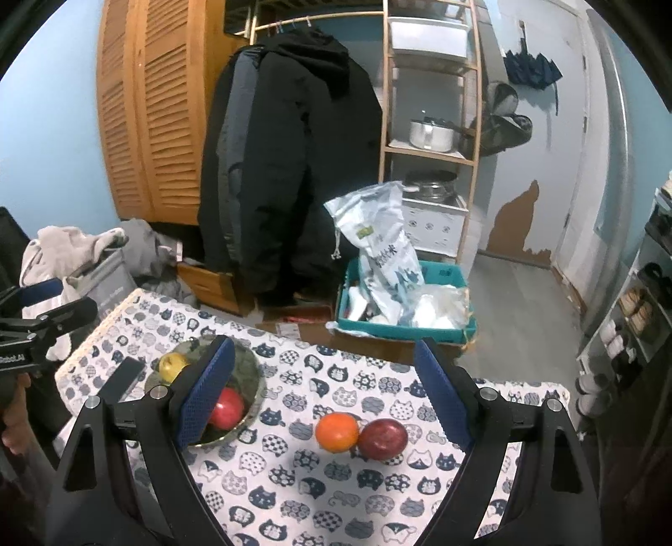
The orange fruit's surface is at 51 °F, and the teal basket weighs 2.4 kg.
**Between the bowl located at (252, 378) and the dark red plum-coloured fruit located at (382, 439), what's closest to the camera?**
dark red plum-coloured fruit

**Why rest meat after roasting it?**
Resting lets the juices settle back through the meat, so less is lost when it's cut.

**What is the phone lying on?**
The cat-patterned tablecloth

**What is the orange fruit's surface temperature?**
51 °F

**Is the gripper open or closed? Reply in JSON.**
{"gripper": "open"}

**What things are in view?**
There are fruits, a bowl, a phone, a patterned tablecloth, hanging jackets, a teal basket, a shelf rack, a pot, an umbrella and shoes.

